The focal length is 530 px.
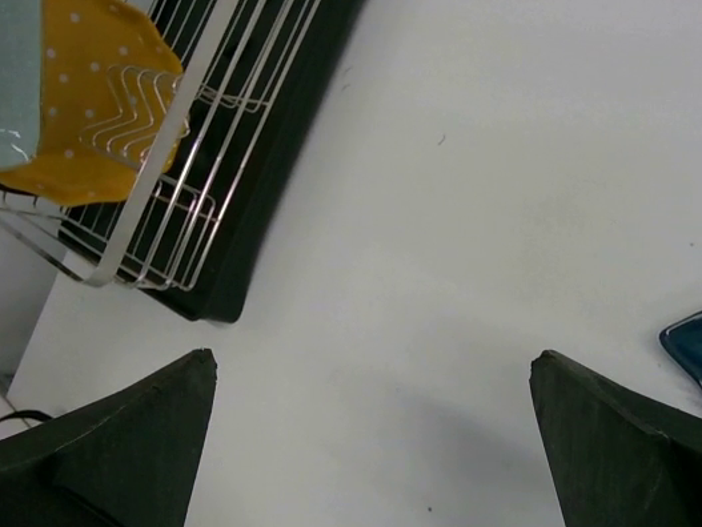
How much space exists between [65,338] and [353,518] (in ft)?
1.48

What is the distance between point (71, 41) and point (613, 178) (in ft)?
1.53

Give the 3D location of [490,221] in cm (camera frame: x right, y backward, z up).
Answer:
(9.8, -36.4, 2.9)

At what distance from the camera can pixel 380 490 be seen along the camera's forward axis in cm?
35.5

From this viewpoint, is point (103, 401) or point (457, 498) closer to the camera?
point (103, 401)

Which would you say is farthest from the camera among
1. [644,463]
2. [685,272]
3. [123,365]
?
[123,365]

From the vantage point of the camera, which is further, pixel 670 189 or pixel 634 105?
pixel 634 105

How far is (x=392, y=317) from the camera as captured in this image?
0.39 meters

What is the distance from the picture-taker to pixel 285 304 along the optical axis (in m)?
0.45

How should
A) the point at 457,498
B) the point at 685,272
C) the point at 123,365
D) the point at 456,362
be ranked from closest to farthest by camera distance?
the point at 685,272 → the point at 457,498 → the point at 456,362 → the point at 123,365

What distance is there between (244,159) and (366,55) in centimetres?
15.0

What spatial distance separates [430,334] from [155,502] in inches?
10.83

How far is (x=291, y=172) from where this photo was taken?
0.49 m

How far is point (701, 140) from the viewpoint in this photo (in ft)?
0.98

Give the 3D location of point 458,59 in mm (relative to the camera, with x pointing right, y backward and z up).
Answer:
(87, -421, 164)

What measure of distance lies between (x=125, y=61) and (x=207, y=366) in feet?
1.48

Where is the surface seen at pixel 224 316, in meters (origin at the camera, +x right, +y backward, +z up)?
(-0.111, -0.468, -0.047)

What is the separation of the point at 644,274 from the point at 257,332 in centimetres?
30.8

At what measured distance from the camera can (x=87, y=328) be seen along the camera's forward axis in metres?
0.62

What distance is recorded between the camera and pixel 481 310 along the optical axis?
1.145 feet

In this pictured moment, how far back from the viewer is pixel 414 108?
43.3cm

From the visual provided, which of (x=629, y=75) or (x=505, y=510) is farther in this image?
(x=629, y=75)

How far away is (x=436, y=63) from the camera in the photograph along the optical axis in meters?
0.43
